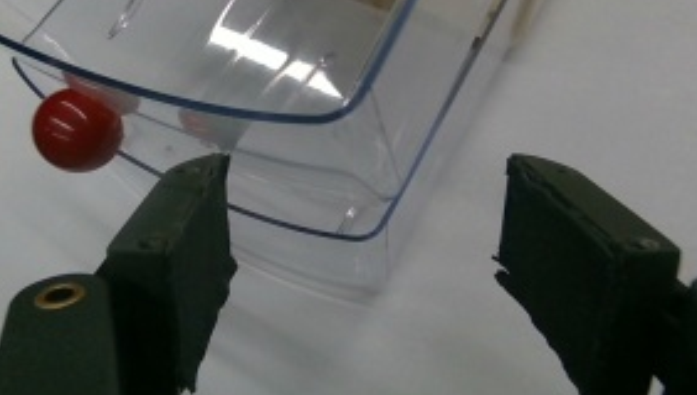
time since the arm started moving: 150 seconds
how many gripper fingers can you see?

there are two gripper fingers.

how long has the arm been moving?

150 seconds

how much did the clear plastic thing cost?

can't tell from the photo

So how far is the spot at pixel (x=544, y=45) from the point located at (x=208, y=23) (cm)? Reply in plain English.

From the spot at pixel (x=544, y=45) to the point located at (x=208, y=23) it is 15.5 centimeters.

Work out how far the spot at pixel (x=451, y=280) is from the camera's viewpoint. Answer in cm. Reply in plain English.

Relative to the camera, the spot at pixel (x=451, y=280) sits at a depth of 18.3 centimeters.

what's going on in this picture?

two dark gripper fingers are over a pale surface, near some clear plastic drawer-like containers with bluish edges and a shiny red ball-shaped knob.

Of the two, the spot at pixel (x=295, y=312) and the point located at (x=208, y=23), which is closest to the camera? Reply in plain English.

When the spot at pixel (x=295, y=312) and the point located at (x=208, y=23) are compared by distance to the camera, the closer is the spot at pixel (x=295, y=312).

